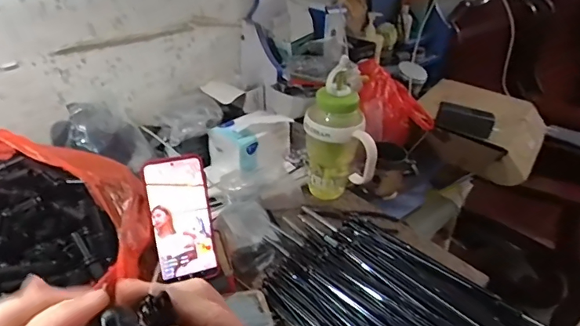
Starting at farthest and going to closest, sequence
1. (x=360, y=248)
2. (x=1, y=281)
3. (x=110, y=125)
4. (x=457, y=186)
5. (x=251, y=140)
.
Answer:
(x=457, y=186) → (x=251, y=140) → (x=110, y=125) → (x=360, y=248) → (x=1, y=281)

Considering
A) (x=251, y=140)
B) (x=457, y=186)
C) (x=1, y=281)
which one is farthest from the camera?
(x=457, y=186)

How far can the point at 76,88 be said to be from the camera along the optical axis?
803mm

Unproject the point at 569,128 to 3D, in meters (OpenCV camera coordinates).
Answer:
(0.958, -0.120, 1.515)

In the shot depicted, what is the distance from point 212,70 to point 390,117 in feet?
1.366

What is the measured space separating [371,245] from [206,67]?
1.760ft

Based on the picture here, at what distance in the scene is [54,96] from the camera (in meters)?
0.780

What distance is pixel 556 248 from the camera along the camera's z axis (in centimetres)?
134.7

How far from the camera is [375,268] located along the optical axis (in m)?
0.635

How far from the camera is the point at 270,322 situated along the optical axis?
0.565m

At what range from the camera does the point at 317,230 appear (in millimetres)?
704

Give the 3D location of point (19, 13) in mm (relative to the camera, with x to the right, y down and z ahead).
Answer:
(-422, -233, 689)

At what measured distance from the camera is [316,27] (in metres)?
1.033

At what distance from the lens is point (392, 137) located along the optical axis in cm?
107.6

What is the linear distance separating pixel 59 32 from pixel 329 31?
58.1 centimetres

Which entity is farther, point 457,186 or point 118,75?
point 457,186

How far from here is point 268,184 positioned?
2.713ft

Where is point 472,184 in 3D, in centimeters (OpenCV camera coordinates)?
(51.5, 6.1, 124.9)

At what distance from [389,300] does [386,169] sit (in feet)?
1.197

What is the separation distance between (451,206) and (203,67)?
0.704m

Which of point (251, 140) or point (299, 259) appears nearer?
point (299, 259)

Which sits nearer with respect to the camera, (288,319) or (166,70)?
(288,319)

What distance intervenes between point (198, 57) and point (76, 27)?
25.5 centimetres
